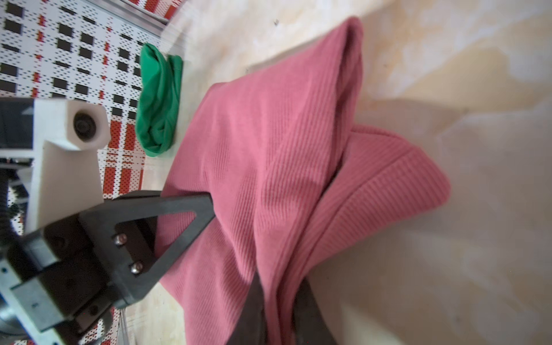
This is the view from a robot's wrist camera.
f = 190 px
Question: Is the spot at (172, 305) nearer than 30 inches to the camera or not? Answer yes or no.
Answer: Yes

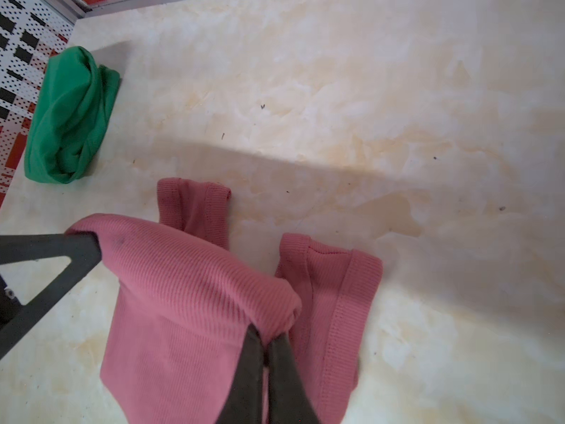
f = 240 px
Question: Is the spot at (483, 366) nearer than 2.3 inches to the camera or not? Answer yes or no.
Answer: No

